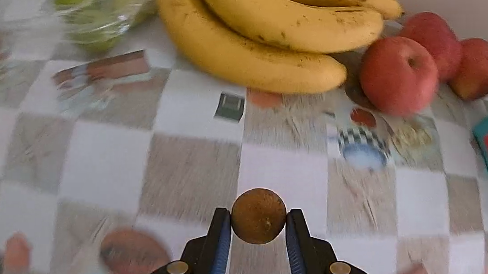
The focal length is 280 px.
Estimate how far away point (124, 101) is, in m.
0.198
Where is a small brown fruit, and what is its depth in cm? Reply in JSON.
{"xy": [258, 213], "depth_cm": 11.3}
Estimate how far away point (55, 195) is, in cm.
16.3
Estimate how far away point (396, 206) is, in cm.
20.4
